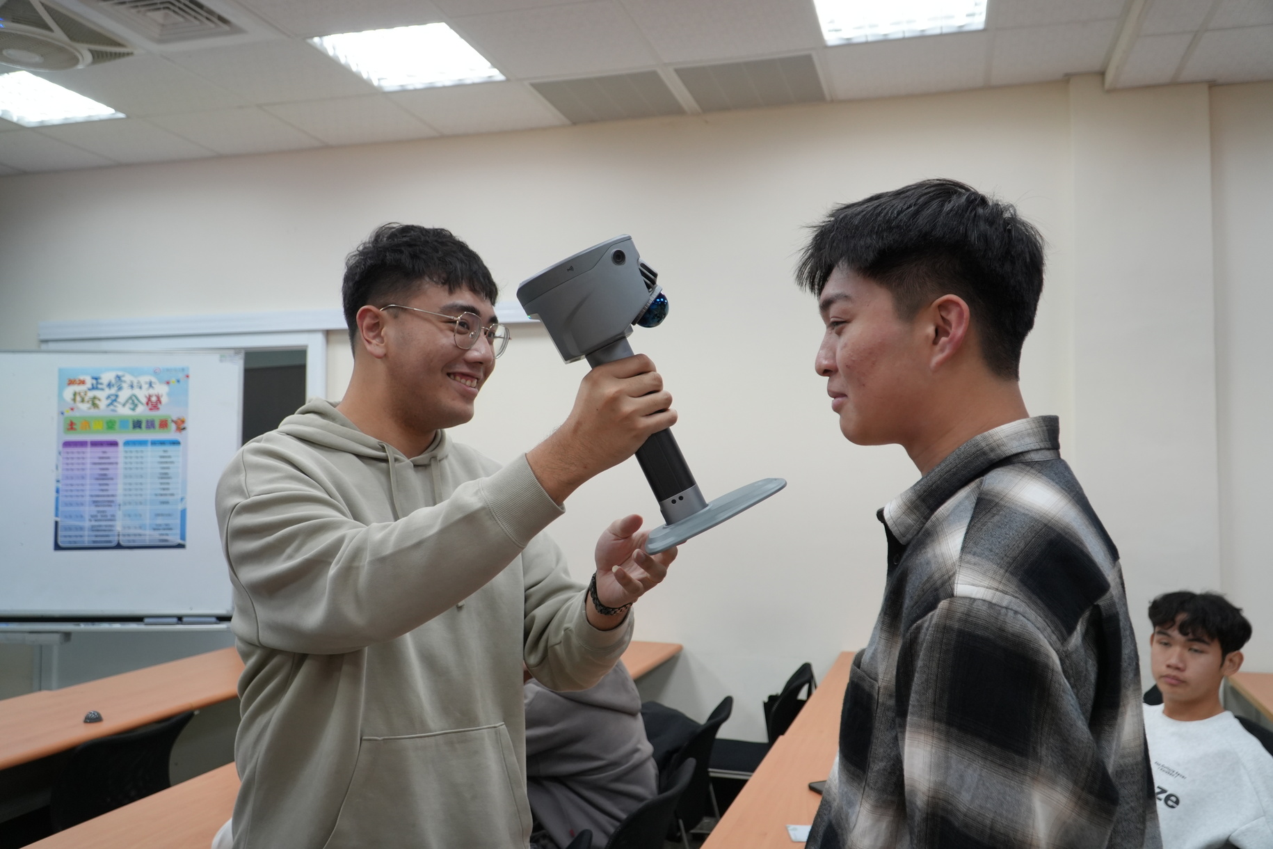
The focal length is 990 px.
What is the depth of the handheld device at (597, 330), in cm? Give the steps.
Edge pixels: (581, 251), (719, 524)
Actual span ≈ 32.7 cm
Apparent span = sqrt((719 - 581)^2 + (524 - 251)^2) = 306 px
Depth = focal length * actual span / apparent span = 990 * 32.7 / 306 = 105.8 cm
